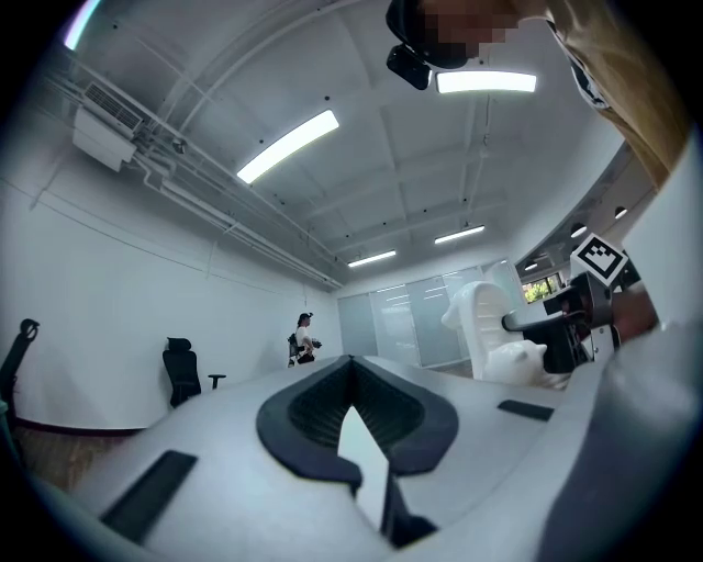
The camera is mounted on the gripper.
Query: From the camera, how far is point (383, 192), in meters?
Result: I'd estimate 3.201 m.
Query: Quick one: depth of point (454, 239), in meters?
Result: About 4.481 m.
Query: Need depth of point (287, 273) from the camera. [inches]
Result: About 147.3 in from the camera.
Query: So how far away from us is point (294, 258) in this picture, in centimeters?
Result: 329.5 cm or so.
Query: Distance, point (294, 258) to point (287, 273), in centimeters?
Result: I get 63.8 cm.
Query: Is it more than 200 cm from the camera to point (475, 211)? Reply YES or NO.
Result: YES
